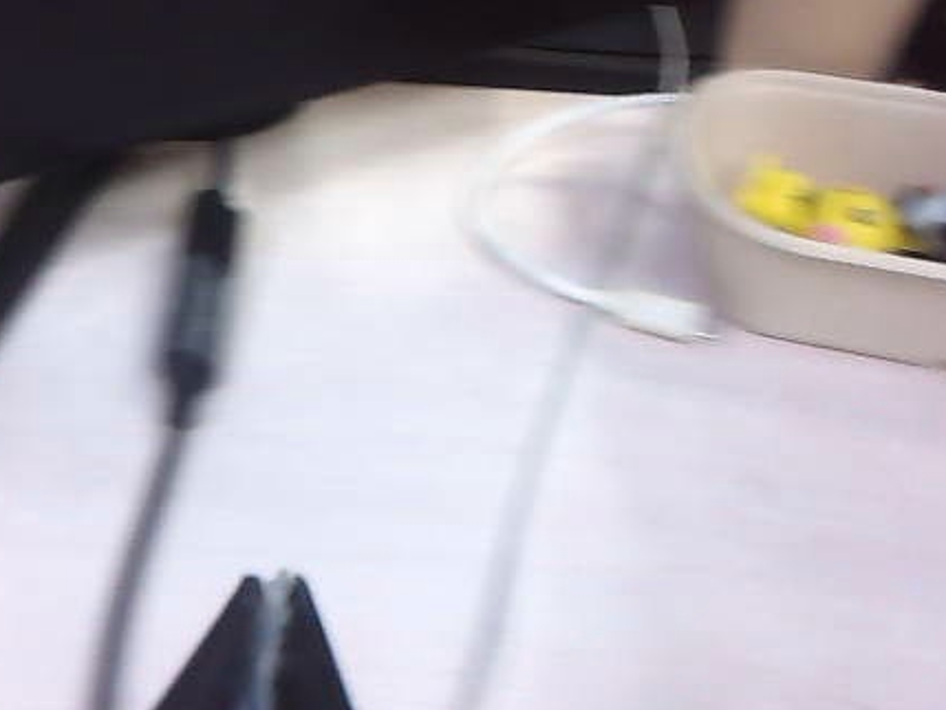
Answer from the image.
So is the pen cup at (810, 7) left of the fingers, or right of them?
A: left
B: right
B: right
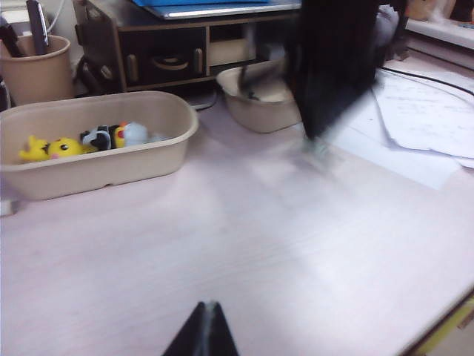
So is the pen cup at (35, 78) left of the fingers, or right of them?
A: left
B: right
A: left
